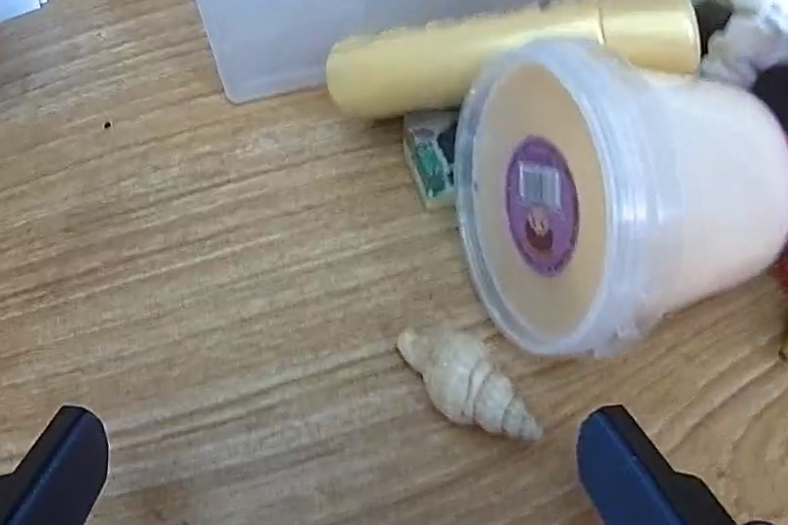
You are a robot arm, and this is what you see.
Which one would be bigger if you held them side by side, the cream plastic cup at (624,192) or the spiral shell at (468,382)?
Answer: the cream plastic cup
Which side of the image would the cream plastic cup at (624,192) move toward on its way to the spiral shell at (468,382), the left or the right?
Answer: left
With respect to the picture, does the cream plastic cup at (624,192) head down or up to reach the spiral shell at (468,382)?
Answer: down
